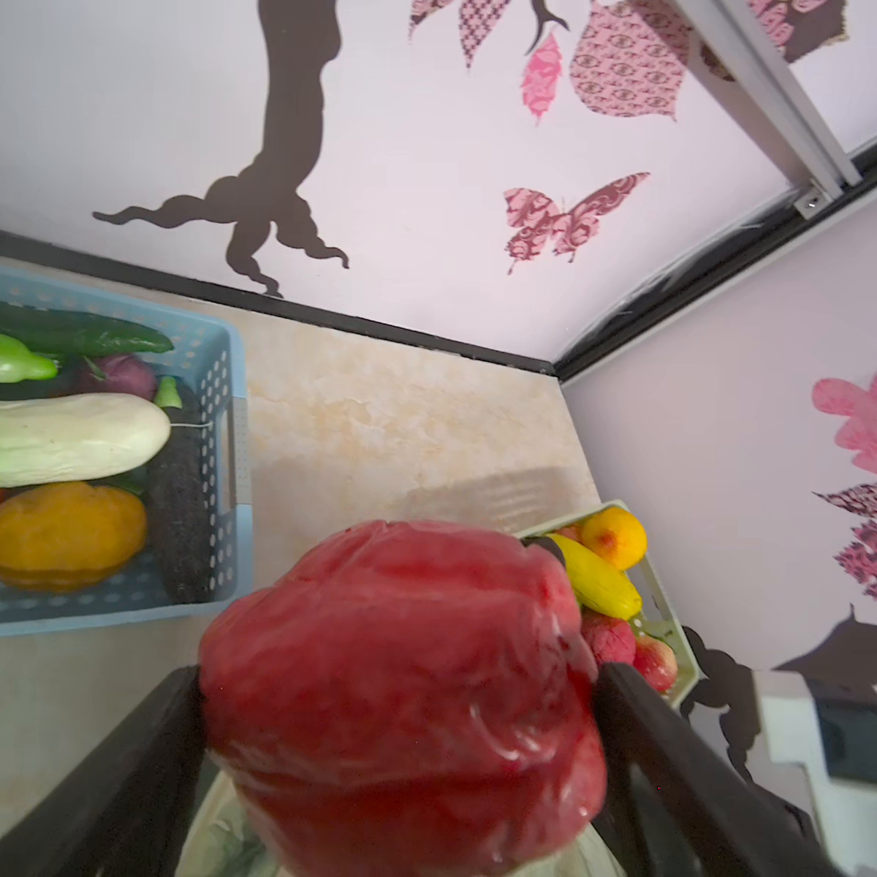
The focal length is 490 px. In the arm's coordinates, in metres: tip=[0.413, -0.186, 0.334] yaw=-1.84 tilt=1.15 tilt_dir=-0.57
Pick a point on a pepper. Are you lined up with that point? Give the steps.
Pepper: at (392, 607)
Where the gripper would land, going straight down: (391, 701)
Gap right in the image ≈ -0.010 m
Gap up in the image ≈ 0.012 m
Image right, in the arm's axes = (cos(yaw), sin(yaw)) = (cos(-1.84), sin(-1.84)) = (-0.266, -0.964)
Image up, in the arm's axes = (-sin(yaw), cos(yaw)) = (0.964, -0.266)
Move = gap right × image right + gap up × image up = -0.010 × (-0.266, -0.964) + 0.012 × (0.964, -0.266) = (0.014, 0.006) m
Goal = tip + move = (0.413, -0.186) + (0.014, 0.006) = (0.427, -0.180) m
Length of the move = √(0.014² + 0.006²) = 0.015 m
Lined up (within 0.02 m)? 0.015 < 0.02, so yes
